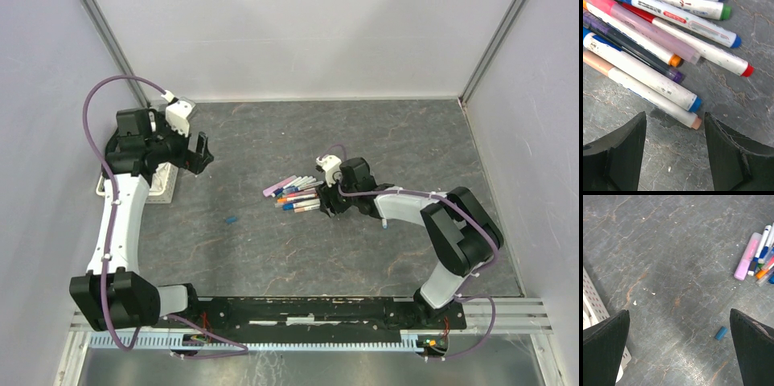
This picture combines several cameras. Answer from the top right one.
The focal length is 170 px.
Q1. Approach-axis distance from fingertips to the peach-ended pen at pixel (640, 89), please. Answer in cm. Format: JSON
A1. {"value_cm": 1.7}

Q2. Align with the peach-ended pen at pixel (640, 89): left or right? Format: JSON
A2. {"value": "left"}

